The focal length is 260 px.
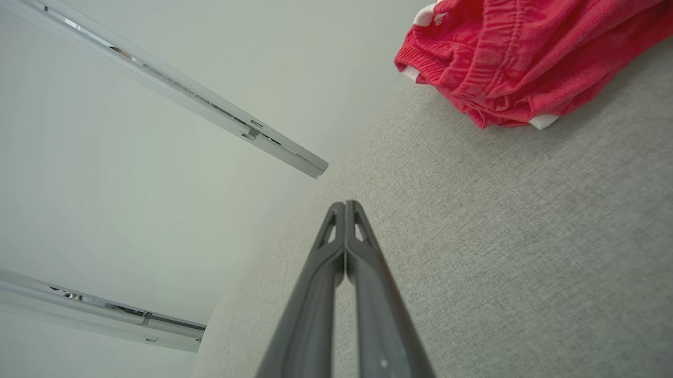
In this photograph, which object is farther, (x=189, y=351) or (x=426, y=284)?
(x=189, y=351)

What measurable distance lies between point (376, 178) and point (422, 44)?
0.474 feet

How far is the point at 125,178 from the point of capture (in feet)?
2.62

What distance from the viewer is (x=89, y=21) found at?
559mm

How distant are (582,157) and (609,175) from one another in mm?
17

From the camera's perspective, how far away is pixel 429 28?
18.9cm

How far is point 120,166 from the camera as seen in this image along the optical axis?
775 millimetres

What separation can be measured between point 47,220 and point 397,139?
4.043 ft

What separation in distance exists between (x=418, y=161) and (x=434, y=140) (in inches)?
0.96

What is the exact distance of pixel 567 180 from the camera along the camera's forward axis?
14.2cm

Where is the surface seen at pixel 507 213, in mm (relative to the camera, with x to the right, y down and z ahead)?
(108, 15, 162)

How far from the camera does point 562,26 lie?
121mm

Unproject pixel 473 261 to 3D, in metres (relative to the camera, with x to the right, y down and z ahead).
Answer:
(0.088, 0.046, 0.165)

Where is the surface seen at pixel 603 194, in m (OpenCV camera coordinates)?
(0.135, 0.002, 0.126)

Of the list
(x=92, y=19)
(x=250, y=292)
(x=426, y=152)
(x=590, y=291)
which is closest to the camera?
(x=590, y=291)

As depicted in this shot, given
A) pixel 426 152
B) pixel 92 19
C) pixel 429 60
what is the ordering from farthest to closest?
pixel 92 19 > pixel 426 152 > pixel 429 60

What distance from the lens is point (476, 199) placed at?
0.18 m

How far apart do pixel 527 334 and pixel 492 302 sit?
22 mm

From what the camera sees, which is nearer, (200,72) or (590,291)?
(590,291)

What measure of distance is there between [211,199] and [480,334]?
0.88 metres

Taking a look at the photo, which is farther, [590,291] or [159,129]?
[159,129]

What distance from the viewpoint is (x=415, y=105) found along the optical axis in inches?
12.10

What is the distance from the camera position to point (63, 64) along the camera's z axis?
1.981ft
